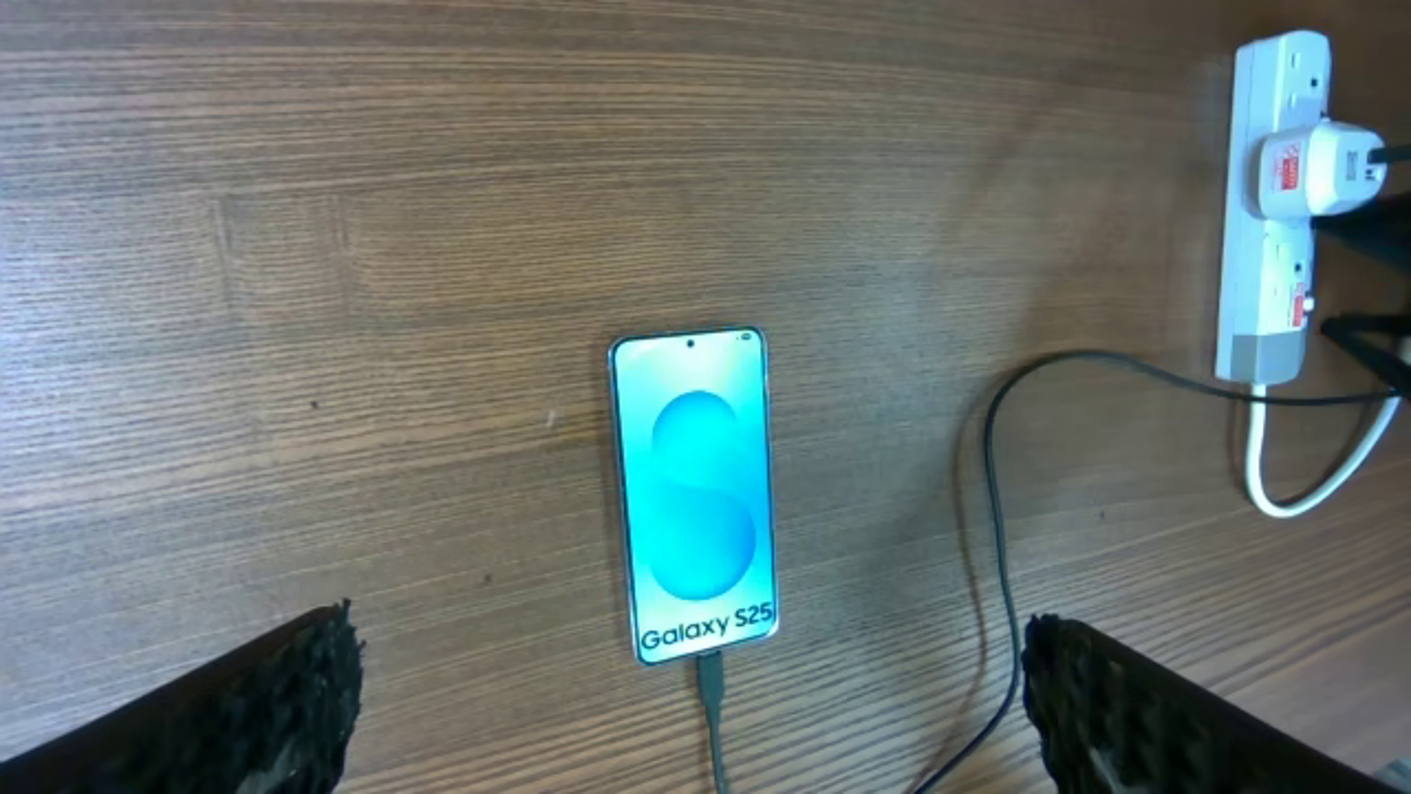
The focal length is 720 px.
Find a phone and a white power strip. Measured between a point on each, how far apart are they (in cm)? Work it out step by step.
Phone: pixel (688, 376), depth ~ 30.5 cm
White power strip: pixel (1286, 62), depth ~ 41.1 cm
Difference across the image ~ 39.2 cm
Depth difference = 41.1 - 30.5 = 10.6 cm
Distance = sqrt(difference across the image**2 + depth difference**2) = sqrt(39.2**2 + 10.6**2) = 40.6 cm
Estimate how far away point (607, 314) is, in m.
0.30
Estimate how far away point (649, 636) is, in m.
0.31
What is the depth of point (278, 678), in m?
0.08
